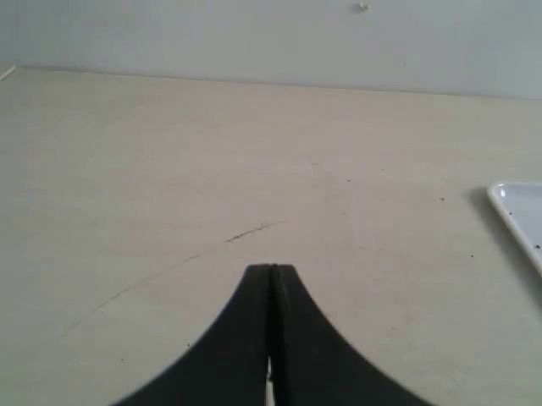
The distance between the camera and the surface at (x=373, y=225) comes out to 15.9in.
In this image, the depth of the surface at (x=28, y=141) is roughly 18.8in.
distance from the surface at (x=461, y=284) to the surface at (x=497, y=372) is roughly 3.1in
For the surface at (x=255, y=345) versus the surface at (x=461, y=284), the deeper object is the surface at (x=461, y=284).
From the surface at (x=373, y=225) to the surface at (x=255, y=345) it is 13.5in.
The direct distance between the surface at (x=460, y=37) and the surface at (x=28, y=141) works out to 23.7in.
